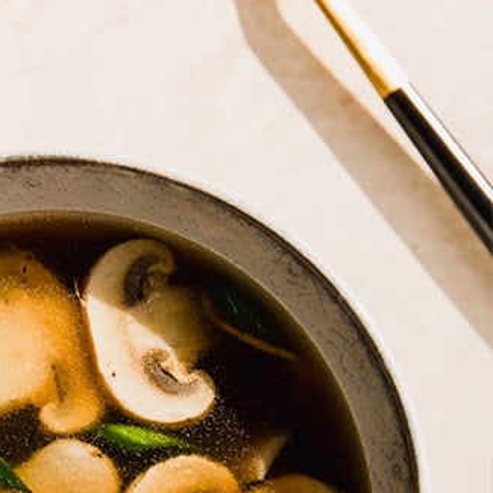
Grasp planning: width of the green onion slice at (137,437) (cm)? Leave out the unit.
0.5
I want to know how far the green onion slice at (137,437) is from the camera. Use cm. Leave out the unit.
39.0
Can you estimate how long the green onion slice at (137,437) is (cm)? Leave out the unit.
1.8
